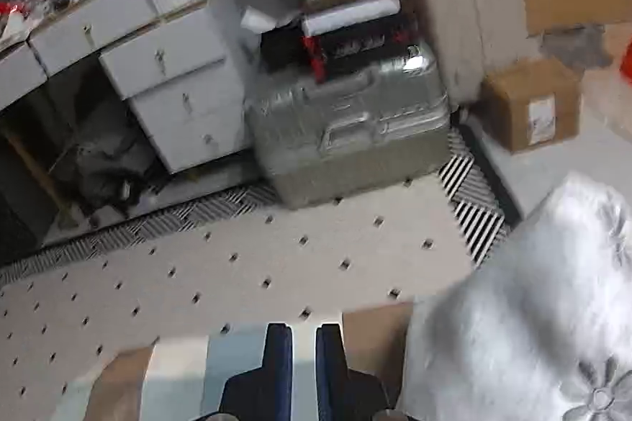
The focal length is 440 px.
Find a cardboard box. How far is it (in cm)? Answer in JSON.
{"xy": [533, 104], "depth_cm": 97.6}
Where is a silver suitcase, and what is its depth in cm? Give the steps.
Location: (349, 126)
Edges: (254, 150), (449, 103)
Apparent size = sqrt((449 - 254)^2 + (150 - 103)^2) = 201 px
Actual size: about 47.7 cm
Distance = focal length * actual size / apparent size = 440 * 47.7 / 201 = 104.4 cm
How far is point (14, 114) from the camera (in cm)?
126.5
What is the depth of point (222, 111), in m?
1.178
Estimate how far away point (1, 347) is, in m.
1.106
